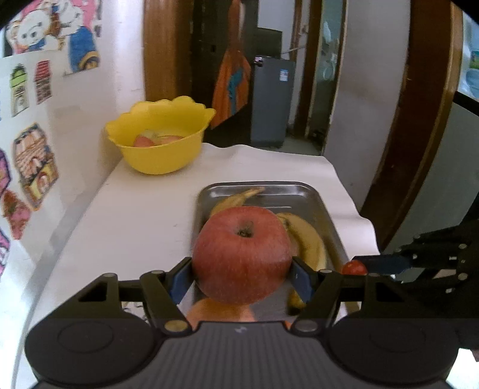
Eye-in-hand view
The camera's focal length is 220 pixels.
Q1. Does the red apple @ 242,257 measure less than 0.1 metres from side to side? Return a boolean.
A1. true

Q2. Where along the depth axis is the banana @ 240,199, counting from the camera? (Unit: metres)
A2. about 0.330 metres

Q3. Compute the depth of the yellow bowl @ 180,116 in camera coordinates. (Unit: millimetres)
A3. about 451 millimetres

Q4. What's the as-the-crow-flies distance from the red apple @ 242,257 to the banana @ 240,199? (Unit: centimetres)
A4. about 21.3 centimetres

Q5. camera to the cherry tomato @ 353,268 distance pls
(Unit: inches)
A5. about 6.7 inches

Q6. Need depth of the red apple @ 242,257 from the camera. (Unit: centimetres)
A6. about 12.0 centimetres

